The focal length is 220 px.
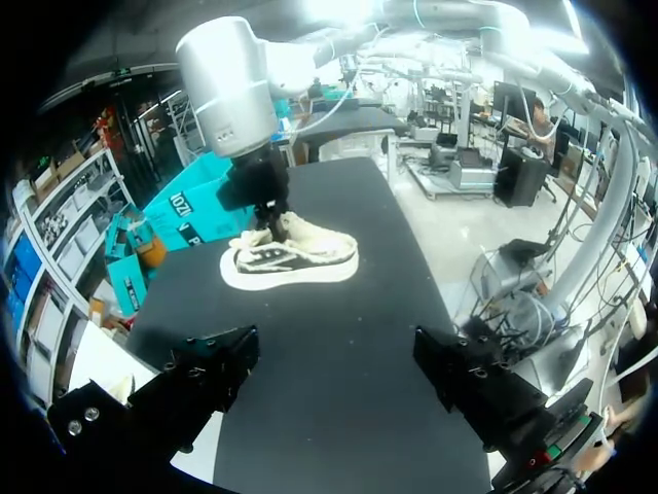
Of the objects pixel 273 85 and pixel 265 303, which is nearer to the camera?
pixel 273 85

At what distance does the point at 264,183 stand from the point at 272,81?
140mm

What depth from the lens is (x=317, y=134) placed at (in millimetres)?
1208

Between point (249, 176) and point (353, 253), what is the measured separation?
0.659 feet

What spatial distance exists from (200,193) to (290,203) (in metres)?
0.247

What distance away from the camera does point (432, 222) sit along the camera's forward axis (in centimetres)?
155.5

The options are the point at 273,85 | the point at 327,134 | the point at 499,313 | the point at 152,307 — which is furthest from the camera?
the point at 327,134

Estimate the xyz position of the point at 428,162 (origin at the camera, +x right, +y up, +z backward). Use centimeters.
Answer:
(106.1, 104.8, -217.2)

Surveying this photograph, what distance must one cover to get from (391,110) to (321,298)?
15.588 feet

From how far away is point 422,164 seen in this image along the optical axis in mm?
2151

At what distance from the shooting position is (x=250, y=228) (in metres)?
0.521

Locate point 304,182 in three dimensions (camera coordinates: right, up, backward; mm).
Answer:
(-97, 226, -663)

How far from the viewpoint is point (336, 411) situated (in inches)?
8.69

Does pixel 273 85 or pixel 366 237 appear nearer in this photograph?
pixel 273 85

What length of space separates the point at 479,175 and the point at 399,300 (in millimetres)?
1908

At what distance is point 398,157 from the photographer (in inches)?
96.66

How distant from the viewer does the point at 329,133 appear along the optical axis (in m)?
1.205

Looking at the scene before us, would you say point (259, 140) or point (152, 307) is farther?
point (152, 307)

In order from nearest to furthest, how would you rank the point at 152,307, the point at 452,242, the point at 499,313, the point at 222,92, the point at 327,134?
the point at 222,92, the point at 152,307, the point at 499,313, the point at 327,134, the point at 452,242

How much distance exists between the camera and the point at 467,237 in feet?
4.576

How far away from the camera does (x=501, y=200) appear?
5.434 feet

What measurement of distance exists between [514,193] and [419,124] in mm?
1840

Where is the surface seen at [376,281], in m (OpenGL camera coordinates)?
(0.069, -0.046, -0.358)
